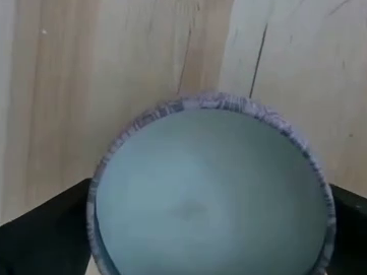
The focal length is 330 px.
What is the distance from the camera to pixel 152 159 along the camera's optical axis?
0.285ft

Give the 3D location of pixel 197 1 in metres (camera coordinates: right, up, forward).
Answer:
(0.004, 0.043, 0.106)

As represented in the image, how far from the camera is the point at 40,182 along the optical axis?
0.382ft

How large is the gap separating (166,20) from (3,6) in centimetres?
5.7

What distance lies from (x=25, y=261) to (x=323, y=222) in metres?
0.068

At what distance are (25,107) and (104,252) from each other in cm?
6.0

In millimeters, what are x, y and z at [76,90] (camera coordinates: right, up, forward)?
(-36, 16, 112)

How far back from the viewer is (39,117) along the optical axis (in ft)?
0.376

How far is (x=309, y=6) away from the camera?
0.102 meters

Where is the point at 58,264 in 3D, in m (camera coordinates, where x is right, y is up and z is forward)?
(-0.029, -0.030, 0.076)

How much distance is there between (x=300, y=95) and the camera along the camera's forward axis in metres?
0.105

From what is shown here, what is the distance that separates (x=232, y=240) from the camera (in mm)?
91

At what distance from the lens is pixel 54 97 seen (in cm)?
11.3

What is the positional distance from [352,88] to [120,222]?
0.264 feet

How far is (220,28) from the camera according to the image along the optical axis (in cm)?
10.6

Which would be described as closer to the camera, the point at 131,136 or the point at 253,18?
the point at 131,136

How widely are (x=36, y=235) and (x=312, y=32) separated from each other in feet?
0.311

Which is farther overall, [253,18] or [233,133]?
[253,18]

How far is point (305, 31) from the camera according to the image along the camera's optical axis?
0.103 metres

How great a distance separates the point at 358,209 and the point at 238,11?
0.067 metres
